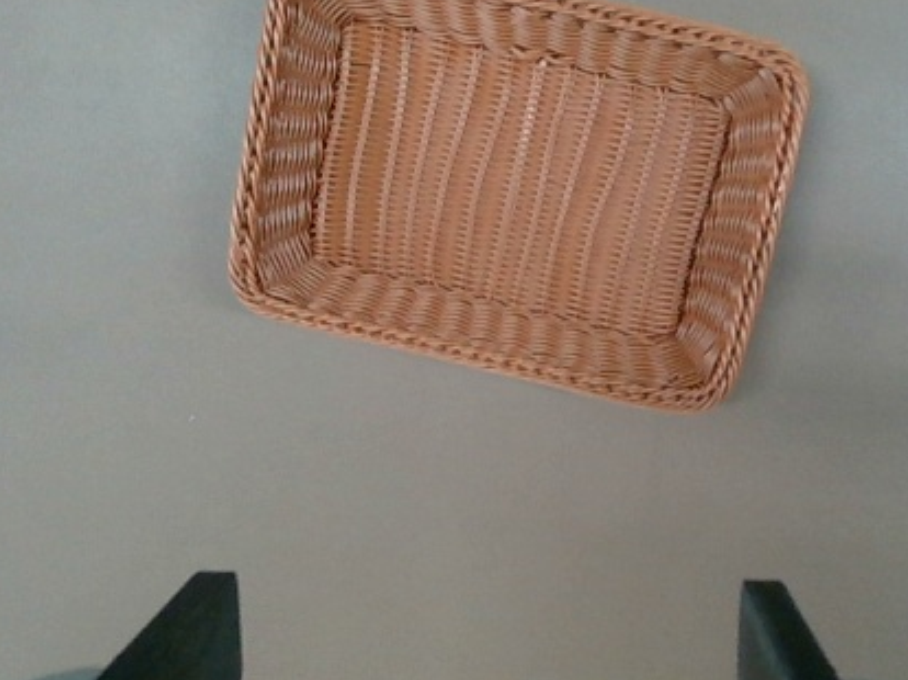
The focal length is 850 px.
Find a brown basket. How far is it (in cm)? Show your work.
Pixel: (505, 174)
Edges: (251, 113), (773, 238)
Apparent size = sqrt((773 - 251)^2 + (238 - 113)^2) = 537 px
Real size ≈ 34.5 cm
Distance = focal length * real size / apparent size = 850 * 34.5 / 537 = 54.6 cm
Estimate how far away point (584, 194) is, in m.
0.60
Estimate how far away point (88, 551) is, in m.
0.66
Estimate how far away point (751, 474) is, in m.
0.64
